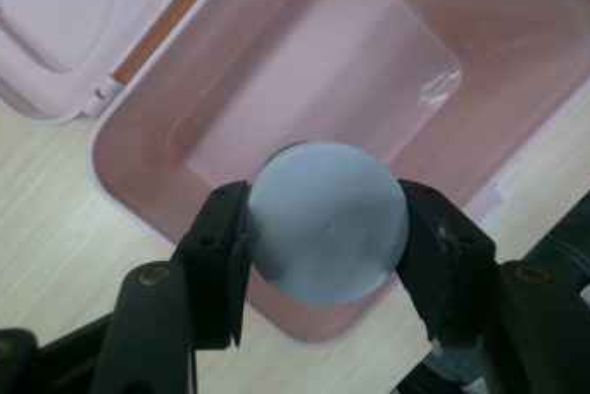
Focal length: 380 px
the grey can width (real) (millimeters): 37
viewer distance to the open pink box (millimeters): 184
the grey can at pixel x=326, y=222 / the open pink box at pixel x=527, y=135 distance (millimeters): 152
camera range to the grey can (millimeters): 84
